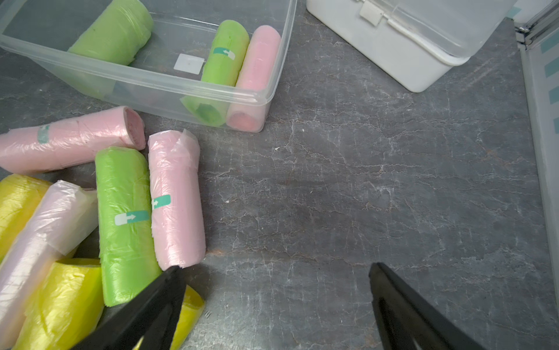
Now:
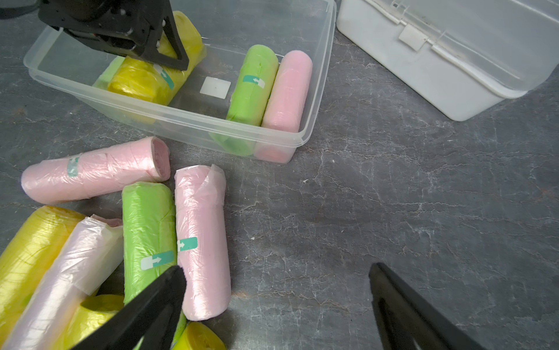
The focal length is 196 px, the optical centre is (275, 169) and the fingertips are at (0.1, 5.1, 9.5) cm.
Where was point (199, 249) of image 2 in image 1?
[172, 205]
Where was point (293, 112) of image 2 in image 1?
[262, 80]
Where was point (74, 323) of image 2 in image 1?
[50, 277]
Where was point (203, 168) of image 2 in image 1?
[175, 133]
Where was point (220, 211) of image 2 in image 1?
[193, 173]
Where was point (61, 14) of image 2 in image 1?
out of view
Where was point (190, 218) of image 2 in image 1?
[163, 177]
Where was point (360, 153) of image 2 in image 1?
[328, 123]
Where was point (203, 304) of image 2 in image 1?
[176, 253]
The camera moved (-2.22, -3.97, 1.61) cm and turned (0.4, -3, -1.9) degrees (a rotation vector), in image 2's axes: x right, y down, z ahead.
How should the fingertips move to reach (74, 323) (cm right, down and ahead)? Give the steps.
Same point in image 1: (50, 277)
Lens distortion: small
Without the rotation = (50, 277) rotated by (-0.4, 3, 1.9) degrees = (69, 266)
Disparity in y = 266 − 323 = -57 px
Pixels from centre = 266 − 169 = 97 px
Depth = (focal length × move down − pixels from centre × move ahead) ÷ disparity = (196 × (-3.97) − 97 × 1.61) ÷ (-57) = (-778.12 − 156.17) ÷ (-57) = -934.29 ÷ (-57) = 16.4 cm
Right of the camera ≈ -16.8 cm
Down from the camera ≈ 12.1 cm
Offset = (right, down, depth) − fingertips = (-16.8, 12.1, 16.4) − (0.1, 5.1, 9.5) = (-16.9, 7.0, 6.9) cm
Is that point where the fingertips would close? no
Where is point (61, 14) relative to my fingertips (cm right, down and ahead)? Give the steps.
Same point in image 1: out of view, so can't triangulate
Depth ≈ 15.7 cm
Right of the camera ≈ -17.2 cm
Down from the camera ≈ -11.6 cm
Offset = (right, down, depth) − fingertips = (-17.2, -11.6, 15.7) − (0.1, 5.1, 9.5) = (-17.3, -16.7, 6.2) cm
Is that point where the fingertips would close? no
